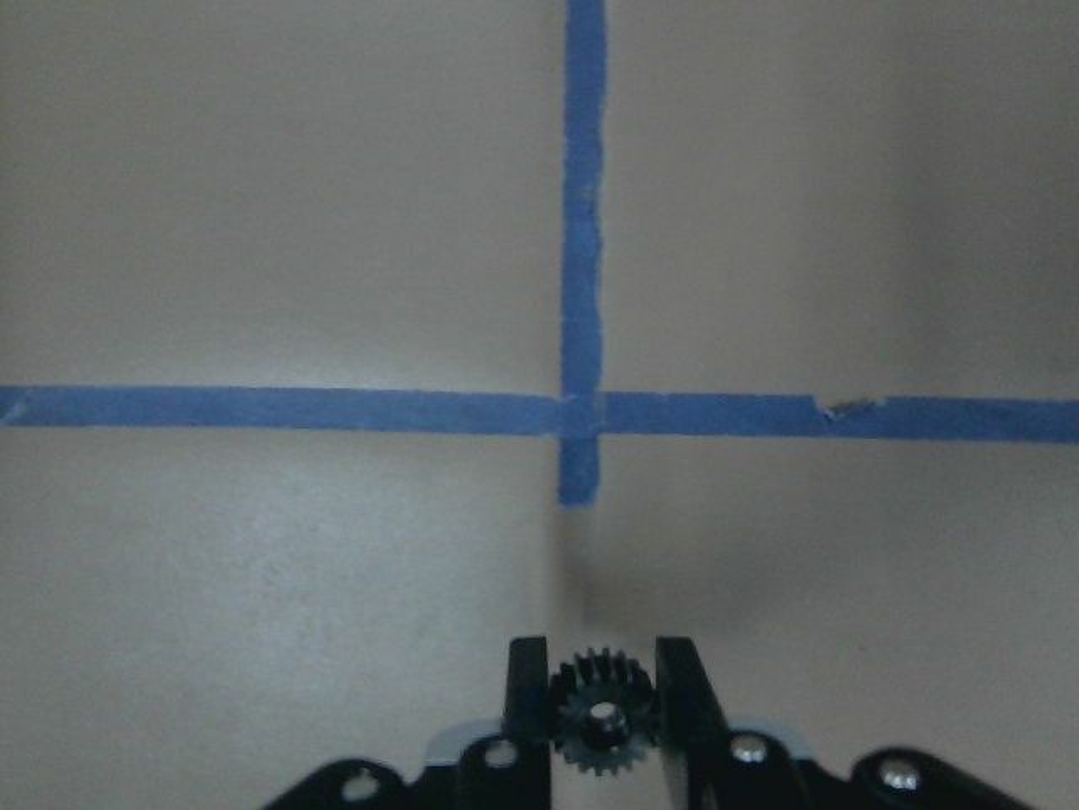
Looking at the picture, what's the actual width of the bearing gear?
Around 1.7cm, I'd say.
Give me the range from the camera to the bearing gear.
It's about 14.0cm away.
